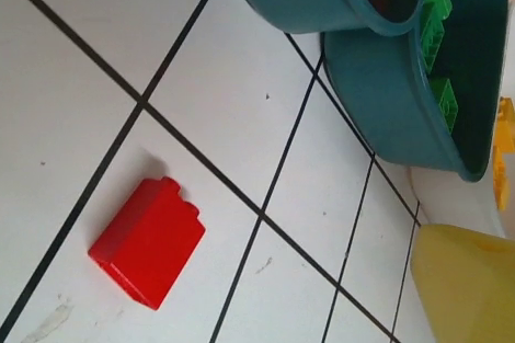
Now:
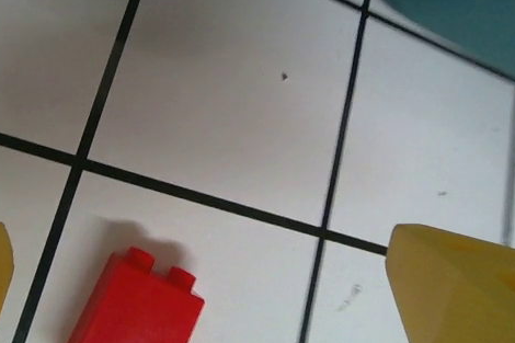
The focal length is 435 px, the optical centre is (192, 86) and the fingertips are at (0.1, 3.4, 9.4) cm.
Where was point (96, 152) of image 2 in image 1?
[154, 100]
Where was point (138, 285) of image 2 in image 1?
[169, 203]
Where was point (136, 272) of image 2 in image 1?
[174, 192]
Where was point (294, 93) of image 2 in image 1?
[269, 111]
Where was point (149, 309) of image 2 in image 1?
[174, 222]
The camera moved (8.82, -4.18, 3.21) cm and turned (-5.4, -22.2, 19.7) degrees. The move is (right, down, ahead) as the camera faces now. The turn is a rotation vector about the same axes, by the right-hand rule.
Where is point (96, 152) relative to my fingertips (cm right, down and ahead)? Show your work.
Match in image 1: (154, 100)
Lens distortion: small
With the camera's turn undone = (154, 100) rotated by (5.4, 22.2, -19.7) degrees = (323, 42)
Disparity in x = 323 - 96 = 227 px
Pixels from centre = 323 - 192 = 131 px
Depth = (focal length · move right - pixels from centre · move ahead) / disparity = (435 · 8.82 - 131 · 3.21) / 227 = (3836.7 - 420.51) / 227 = 3416.19 / 227 = 15.0 cm
Right of the camera = (x - centre x) · depth / focal length = (96 - 192) · 15.0 / 435 = -3.3 cm
Down from the camera = (y - centre y) · depth / focal length = (152 - 86) · 15.0 / 435 = 2.3 cm
Offset = (right, down, depth) - fingertips = (-3.3, 2.3, 15.0) - (0.1, 3.4, 9.4) = (-3.4, -1.1, 5.6) cm
Between the fingers? no
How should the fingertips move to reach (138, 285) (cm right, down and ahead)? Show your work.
Match in image 1: (169, 203)
Lens distortion: small
With the camera's turn undone = (169, 203) rotated by (5.4, 22.2, -19.7) degrees = (376, 138)
Disparity in x = 376 - 138 = 238 px
Pixels from centre = 376 - 192 = 184 px
Depth = (focal length · move right - pixels from centre · move ahead) / disparity = (435 · 8.82 - 184 · 3.21) / 238 = (3836.7 - 590.64) / 238 = 3246.06 / 238 = 13.6 cm
Right of the camera = (x - centre x) · depth / focal length = (138 - 192) · 13.6 / 435 = -1.7 cm
Down from the camera = (y - centre y) · depth / focal length = (285 - 86) · 13.6 / 435 = 6.2 cm
Offset = (right, down, depth) - fingertips = (-1.7, 6.2, 13.6) - (0.1, 3.4, 9.4) = (-1.8, 2.8, 4.2) cm
Between the fingers? no
